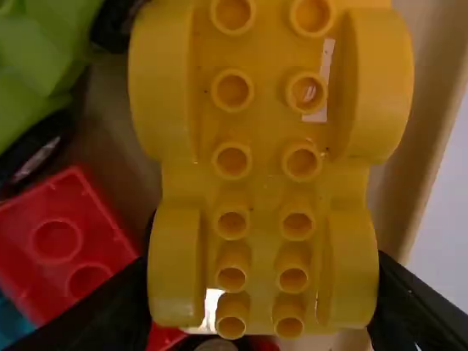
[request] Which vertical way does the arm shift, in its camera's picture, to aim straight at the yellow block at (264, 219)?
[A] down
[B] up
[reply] [B]
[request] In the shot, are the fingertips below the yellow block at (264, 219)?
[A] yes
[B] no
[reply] [A]
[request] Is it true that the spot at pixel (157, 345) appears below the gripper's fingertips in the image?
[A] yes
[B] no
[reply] [A]
